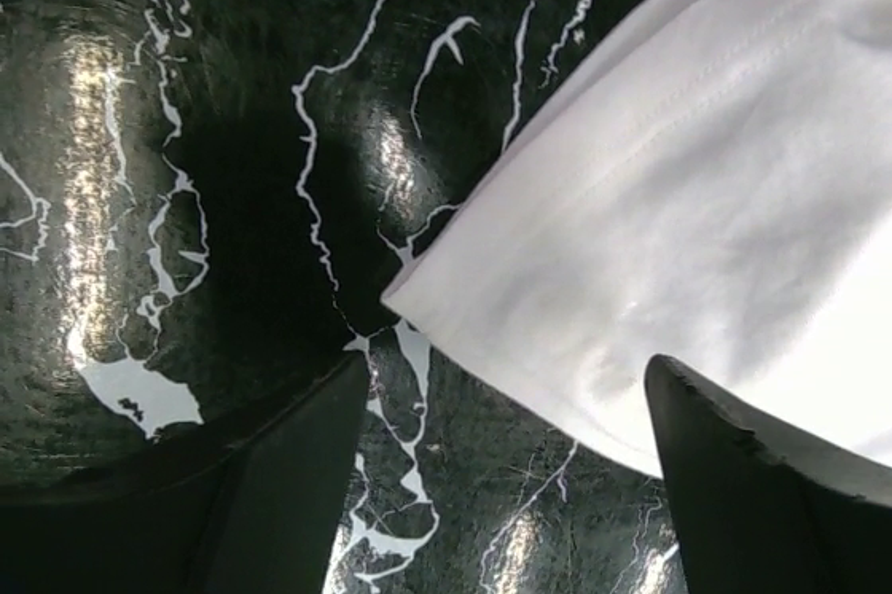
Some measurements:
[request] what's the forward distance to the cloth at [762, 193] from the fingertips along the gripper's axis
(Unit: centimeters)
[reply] Around 4 centimeters forward.
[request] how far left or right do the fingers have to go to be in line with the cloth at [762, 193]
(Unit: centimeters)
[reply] Approximately 7 centimeters right.
